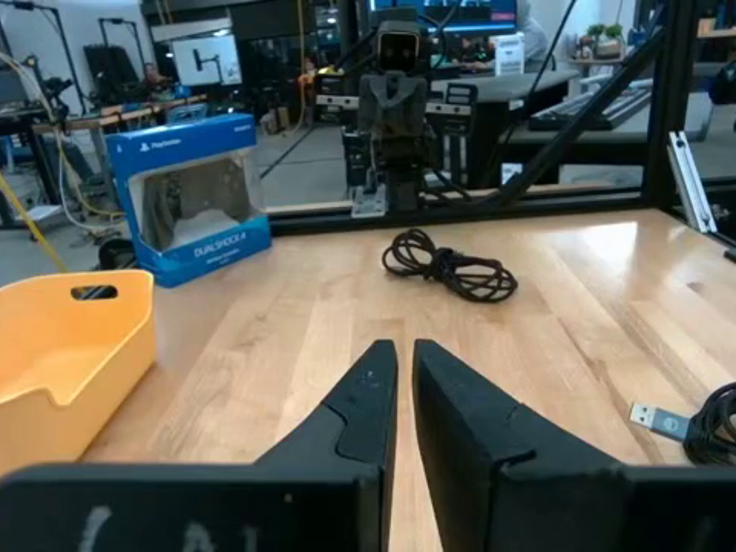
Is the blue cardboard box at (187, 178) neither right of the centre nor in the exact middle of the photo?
yes

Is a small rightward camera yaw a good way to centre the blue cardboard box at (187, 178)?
no

